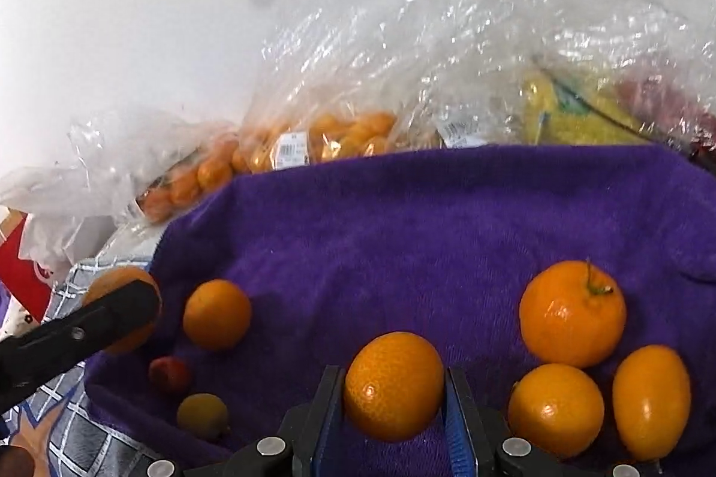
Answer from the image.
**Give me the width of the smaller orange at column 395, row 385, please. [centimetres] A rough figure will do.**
roughly 3 centimetres

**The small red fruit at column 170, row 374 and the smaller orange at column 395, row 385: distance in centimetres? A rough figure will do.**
roughly 14 centimetres

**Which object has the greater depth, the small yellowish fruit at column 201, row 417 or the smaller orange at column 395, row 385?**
the small yellowish fruit

